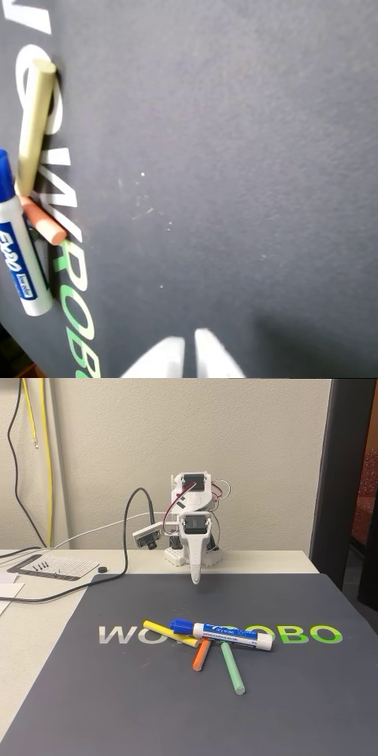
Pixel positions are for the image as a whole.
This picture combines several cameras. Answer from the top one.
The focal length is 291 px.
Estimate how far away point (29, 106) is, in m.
0.125
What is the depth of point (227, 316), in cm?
10.2
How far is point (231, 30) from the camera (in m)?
0.070
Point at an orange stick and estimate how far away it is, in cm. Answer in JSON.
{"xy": [45, 224], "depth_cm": 16.0}
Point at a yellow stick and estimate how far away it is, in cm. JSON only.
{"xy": [34, 126], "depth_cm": 13.2}
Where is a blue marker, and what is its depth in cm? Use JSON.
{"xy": [9, 231], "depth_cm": 15.6}
